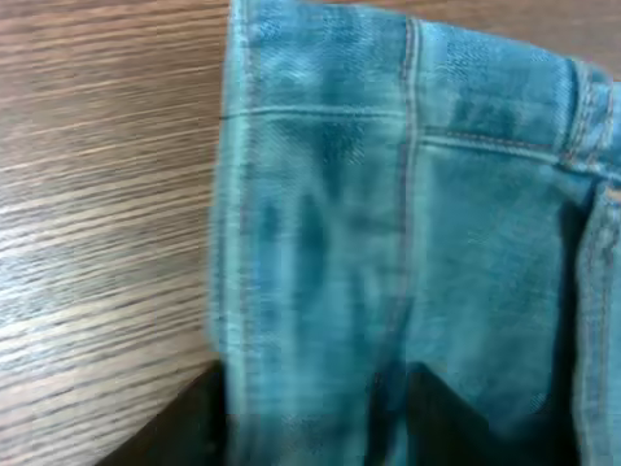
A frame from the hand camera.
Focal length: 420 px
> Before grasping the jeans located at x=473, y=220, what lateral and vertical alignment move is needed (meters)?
Move 0.039 m right and 0.028 m up to align with the jeans located at x=473, y=220.
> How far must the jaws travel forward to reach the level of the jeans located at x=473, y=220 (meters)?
It's 0.027 m.
